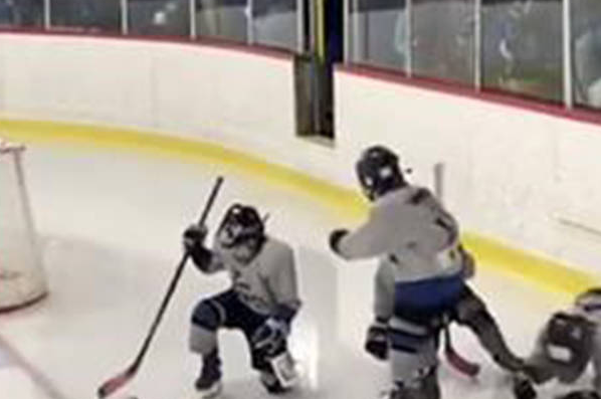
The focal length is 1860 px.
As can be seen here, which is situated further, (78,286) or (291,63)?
(291,63)

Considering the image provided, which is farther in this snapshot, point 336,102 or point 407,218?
point 336,102

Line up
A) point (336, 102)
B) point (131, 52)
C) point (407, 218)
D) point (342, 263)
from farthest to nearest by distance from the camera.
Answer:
1. point (131, 52)
2. point (336, 102)
3. point (342, 263)
4. point (407, 218)

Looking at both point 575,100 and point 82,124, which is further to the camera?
point 82,124

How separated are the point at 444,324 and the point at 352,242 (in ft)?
1.60

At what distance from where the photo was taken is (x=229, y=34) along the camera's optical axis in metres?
13.3

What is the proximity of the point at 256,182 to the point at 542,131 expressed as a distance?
3650 mm

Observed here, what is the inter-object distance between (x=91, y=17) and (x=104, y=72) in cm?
56

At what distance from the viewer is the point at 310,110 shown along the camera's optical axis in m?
11.9

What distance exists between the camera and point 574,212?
857 centimetres

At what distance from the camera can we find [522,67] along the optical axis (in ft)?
30.4

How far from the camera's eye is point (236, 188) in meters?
12.0

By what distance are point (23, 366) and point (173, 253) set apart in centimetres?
252

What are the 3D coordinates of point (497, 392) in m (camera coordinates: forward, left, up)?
(6.93, -0.73, -0.71)

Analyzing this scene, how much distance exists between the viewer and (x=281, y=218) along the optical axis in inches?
426

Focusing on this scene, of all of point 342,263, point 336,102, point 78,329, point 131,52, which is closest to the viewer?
point 78,329

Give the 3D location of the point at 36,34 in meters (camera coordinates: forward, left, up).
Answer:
(15.10, 2.16, 1.35)

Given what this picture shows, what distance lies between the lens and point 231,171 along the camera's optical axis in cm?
1269

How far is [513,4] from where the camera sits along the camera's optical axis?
371 inches

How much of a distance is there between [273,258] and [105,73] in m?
8.11

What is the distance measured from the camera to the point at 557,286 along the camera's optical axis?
8.69m

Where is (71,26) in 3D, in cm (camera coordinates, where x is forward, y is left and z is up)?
(1497, 185, 140)

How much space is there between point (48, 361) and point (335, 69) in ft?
14.4
